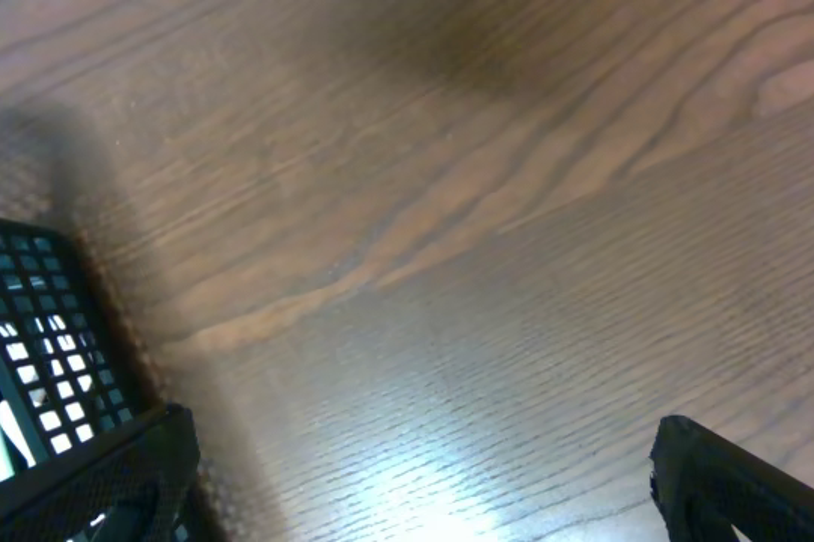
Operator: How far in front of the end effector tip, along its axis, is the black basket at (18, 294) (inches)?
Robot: 5.6
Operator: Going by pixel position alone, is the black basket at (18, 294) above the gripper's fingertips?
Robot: yes
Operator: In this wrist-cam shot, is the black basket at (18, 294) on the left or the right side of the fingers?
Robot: left
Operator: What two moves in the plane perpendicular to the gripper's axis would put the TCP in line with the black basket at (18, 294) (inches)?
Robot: 7.9 to the left and 1.6 down
